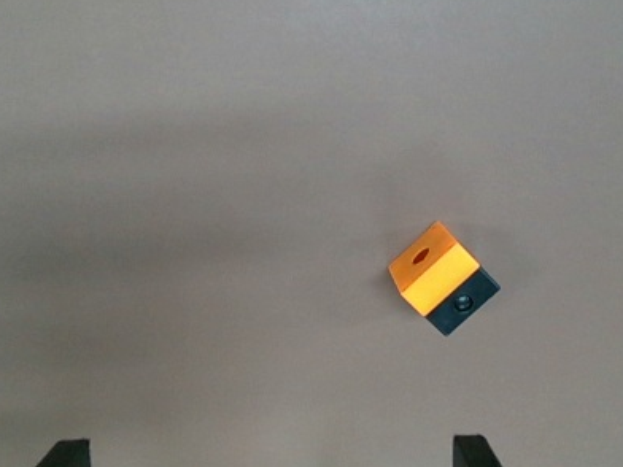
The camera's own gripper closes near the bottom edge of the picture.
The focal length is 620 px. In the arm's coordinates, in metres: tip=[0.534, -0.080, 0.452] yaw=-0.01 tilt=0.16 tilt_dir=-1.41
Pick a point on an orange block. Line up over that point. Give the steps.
Orange block: at (444, 278)
Spot straight below the gripper: (284, 158)
Gap right in the image: about 0.145 m
Gap up in the image: about -0.104 m
Image right, in the arm's axes = (cos(yaw), sin(yaw)) = (cos(-0.01), sin(-0.01)) = (1.000, -0.010)
Image up, in the arm's axes = (-sin(yaw), cos(yaw)) = (0.010, 1.000)
Move = gap right * image right + gap up * image up = 0.145 * (1.000, -0.010) + (-0.104) * (0.010, 1.000) = (0.144, -0.105) m
Goal = tip + move = (0.534, -0.080) + (0.144, -0.105) = (0.678, -0.185) m
Distance to move = sqrt(0.144^2 + (-0.105)^2) = 0.178 m
Lined up already (within 0.02 m)? 0.178 >= 0.02, so no
